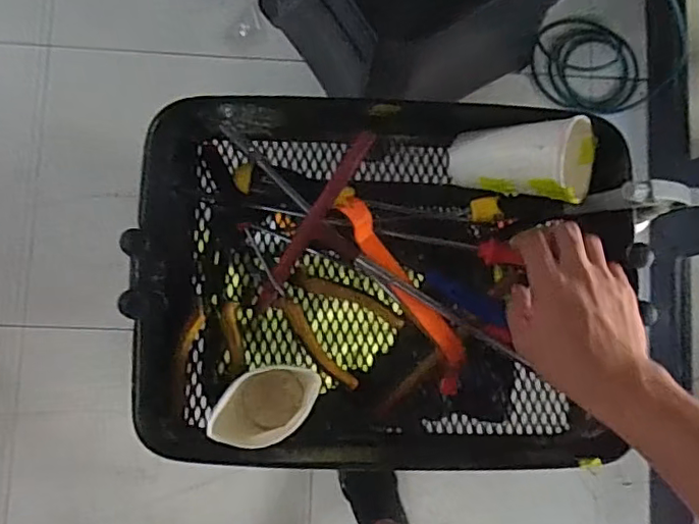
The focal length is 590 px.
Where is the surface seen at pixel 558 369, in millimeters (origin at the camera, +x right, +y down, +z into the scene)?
(156, 80, 443)

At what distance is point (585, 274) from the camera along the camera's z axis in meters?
0.447

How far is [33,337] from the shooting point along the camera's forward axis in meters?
1.216

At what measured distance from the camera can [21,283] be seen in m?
1.234

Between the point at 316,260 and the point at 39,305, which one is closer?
the point at 316,260

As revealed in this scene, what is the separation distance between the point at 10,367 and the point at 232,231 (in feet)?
2.884

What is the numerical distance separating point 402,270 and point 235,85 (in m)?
0.711

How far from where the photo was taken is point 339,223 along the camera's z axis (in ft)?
1.790

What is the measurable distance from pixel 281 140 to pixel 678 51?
1060 millimetres

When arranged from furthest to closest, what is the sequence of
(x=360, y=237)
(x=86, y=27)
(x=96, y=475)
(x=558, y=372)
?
(x=86, y=27) > (x=96, y=475) > (x=360, y=237) > (x=558, y=372)

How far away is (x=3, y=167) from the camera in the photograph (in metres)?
1.253

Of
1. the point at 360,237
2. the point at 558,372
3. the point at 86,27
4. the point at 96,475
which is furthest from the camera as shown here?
the point at 86,27

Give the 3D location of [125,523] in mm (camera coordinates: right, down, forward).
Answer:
(-448, 524, 1190)

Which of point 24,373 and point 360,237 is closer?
point 360,237

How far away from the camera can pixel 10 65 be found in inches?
49.67

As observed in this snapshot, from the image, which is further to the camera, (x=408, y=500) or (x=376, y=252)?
(x=408, y=500)

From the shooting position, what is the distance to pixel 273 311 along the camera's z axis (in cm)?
57.3

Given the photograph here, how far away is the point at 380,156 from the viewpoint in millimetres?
593

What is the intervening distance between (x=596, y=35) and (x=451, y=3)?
0.513 meters

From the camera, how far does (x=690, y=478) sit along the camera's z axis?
37.5 centimetres

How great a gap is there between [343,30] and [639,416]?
81.6cm

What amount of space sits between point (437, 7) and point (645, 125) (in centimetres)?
62.9

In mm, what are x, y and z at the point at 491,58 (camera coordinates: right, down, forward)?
(311, -445, 1300)
